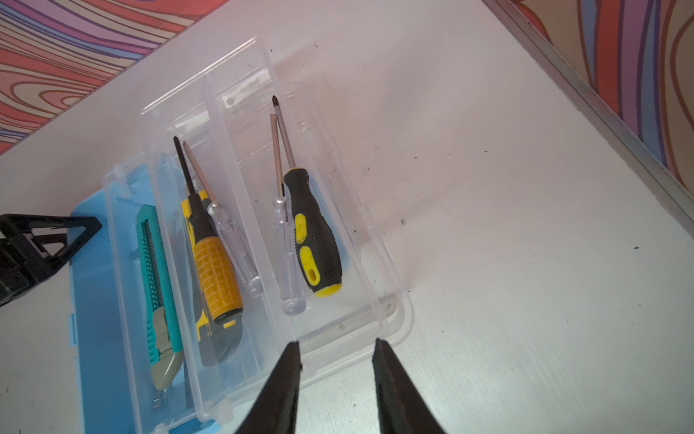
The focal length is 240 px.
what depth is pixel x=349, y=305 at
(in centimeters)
26.3 centimeters

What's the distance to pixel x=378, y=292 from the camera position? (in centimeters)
25.9 centimeters

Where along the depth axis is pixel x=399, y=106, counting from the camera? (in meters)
0.301 meters

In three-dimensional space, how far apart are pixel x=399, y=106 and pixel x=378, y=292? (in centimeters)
21.1 centimeters

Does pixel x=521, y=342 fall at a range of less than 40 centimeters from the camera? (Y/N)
Y

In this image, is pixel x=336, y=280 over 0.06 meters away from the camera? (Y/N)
Y

